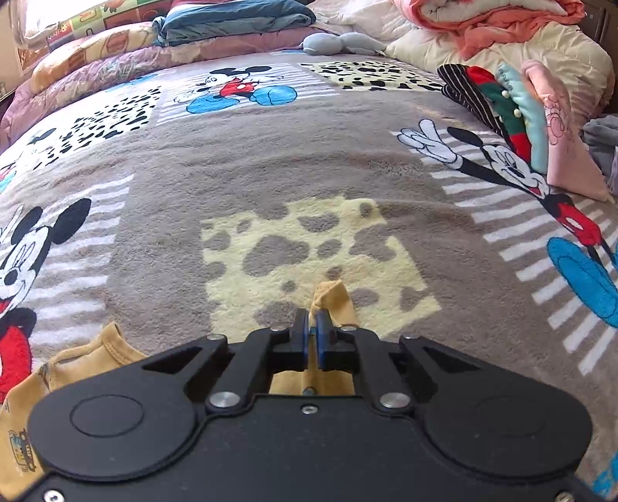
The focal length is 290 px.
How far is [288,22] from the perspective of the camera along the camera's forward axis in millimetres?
792

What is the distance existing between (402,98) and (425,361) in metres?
0.464

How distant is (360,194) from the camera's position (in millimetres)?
241

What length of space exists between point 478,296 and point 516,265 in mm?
56

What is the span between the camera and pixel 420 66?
24.78 inches

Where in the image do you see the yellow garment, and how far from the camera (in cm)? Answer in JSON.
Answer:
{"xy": [331, 297], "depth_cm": 16.5}

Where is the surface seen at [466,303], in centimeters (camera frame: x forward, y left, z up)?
(16.7, -10.2, -3.6)

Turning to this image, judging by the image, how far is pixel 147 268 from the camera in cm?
18.2

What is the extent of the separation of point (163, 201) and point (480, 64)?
2.310 feet

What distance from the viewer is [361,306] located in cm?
16.8

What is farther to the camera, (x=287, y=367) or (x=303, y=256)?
(x=303, y=256)

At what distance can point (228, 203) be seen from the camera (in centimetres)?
23.1

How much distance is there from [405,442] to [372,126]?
0.348m

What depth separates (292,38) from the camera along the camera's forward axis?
0.802m

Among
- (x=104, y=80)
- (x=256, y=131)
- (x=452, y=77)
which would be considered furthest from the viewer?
(x=104, y=80)

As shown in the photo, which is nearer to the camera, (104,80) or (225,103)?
(225,103)

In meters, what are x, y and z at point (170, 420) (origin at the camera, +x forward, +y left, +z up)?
(0.047, 0.029, -0.036)

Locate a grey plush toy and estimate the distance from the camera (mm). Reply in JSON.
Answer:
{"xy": [343, 42], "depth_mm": 705}

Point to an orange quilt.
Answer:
[502, 23]

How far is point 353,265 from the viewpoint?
18.9 centimetres
